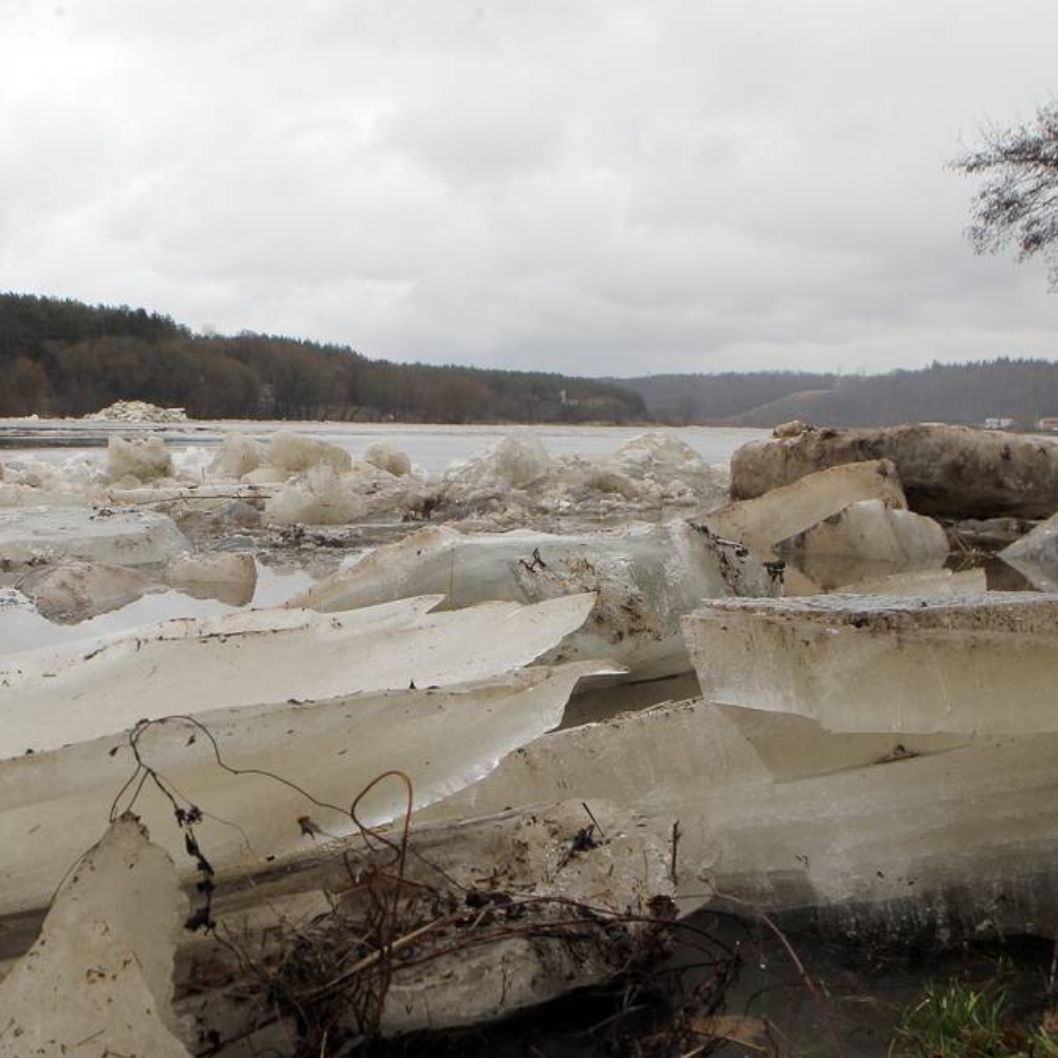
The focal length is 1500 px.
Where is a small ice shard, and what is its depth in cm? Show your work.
Pixel: (560, 568)
Edges: (295, 599), (768, 593)
Size in pixels = sqrt((768 - 295)^2 + (599 - 593)^2) = 473 px
Real size: about 115.0 cm
Depth = focal length * real size / size in pixels = 1500 * 115.0 / 473 = 364.7 cm
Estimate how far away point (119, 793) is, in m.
1.969
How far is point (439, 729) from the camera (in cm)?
217.4
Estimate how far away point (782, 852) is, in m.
2.306
